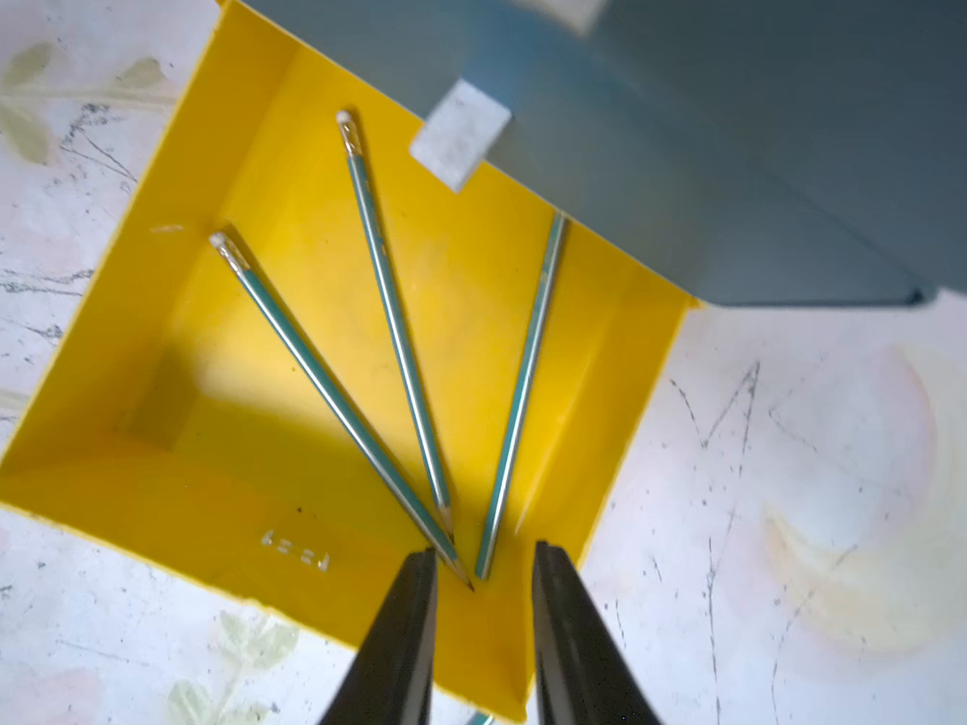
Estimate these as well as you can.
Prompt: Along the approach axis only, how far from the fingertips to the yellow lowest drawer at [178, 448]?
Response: Approx. 9.8 centimeters.

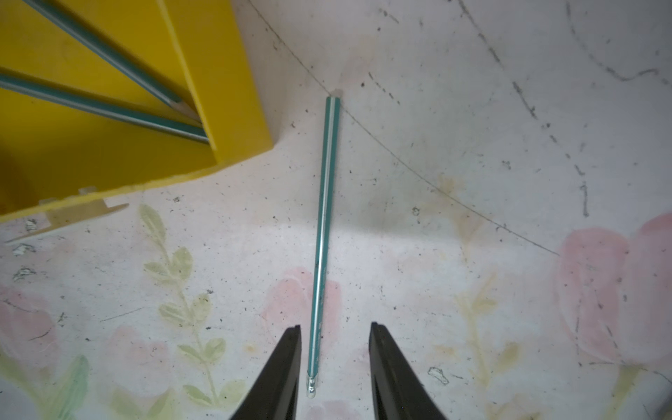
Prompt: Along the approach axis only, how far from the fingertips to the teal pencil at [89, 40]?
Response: Approx. 7.4 centimeters.

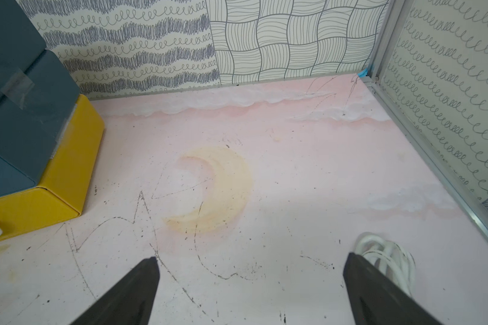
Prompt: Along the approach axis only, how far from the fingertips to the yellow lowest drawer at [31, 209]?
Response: Approx. 13.4 centimeters.

